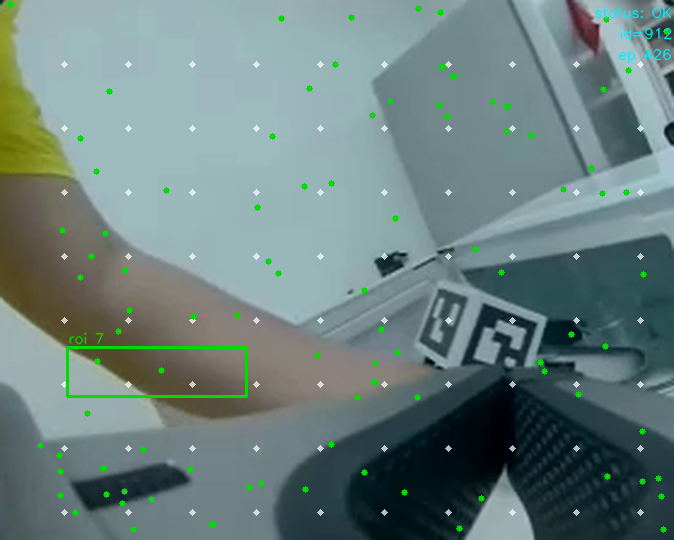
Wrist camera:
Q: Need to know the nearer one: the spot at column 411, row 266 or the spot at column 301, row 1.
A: The spot at column 411, row 266.
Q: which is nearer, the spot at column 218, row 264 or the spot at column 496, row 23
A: The spot at column 496, row 23.
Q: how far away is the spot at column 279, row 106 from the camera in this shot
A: 102.6 centimetres.
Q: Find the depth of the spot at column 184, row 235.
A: 93.8 centimetres.
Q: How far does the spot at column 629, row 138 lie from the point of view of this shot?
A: 60.3 centimetres.
